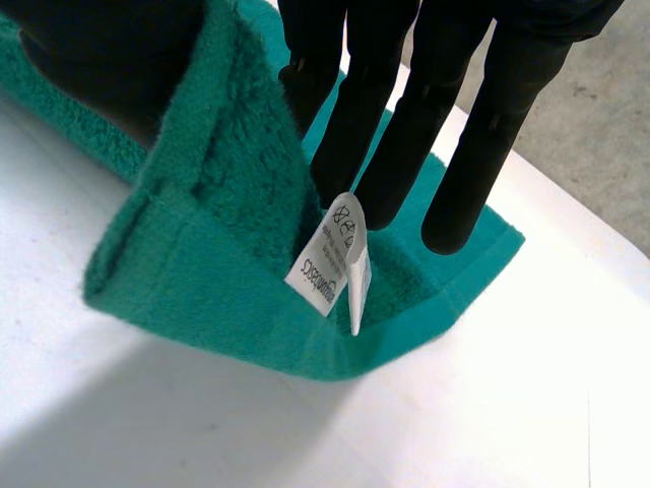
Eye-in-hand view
By my estimate, point (622,68) is 48.2 cm from the camera.
The camera is separated from point (606,54) by 48.3 cm.
The estimated distance from point (634,113) to point (606,54) is 8.1 cm.
